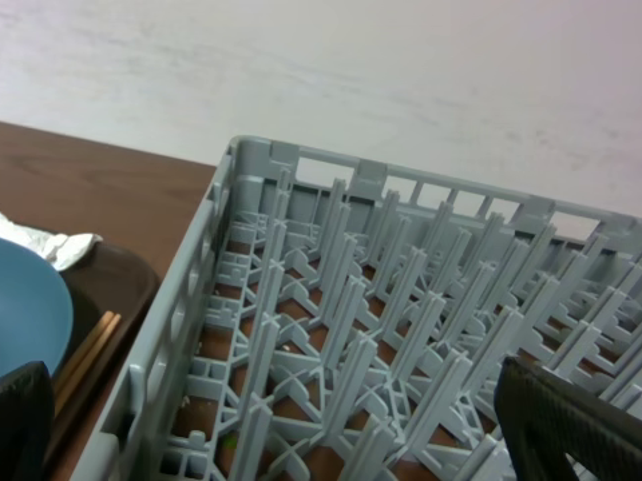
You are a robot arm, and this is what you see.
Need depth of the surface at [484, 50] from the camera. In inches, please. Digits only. 21.5
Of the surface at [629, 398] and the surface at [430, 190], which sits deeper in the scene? surface at [430, 190]
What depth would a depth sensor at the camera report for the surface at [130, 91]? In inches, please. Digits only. 21.8
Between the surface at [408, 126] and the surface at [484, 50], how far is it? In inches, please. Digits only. 4.8
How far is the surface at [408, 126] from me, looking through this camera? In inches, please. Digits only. 23.2
